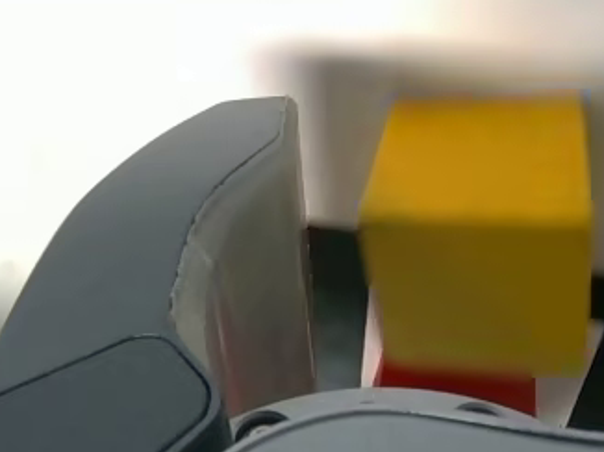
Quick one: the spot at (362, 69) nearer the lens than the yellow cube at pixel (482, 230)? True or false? false
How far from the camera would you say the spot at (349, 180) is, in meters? about 0.178 m
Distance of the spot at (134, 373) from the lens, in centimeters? about 7.2 cm
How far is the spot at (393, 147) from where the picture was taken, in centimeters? about 14.3 cm
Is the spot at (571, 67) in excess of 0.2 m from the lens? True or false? false
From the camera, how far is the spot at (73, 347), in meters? about 0.075 m
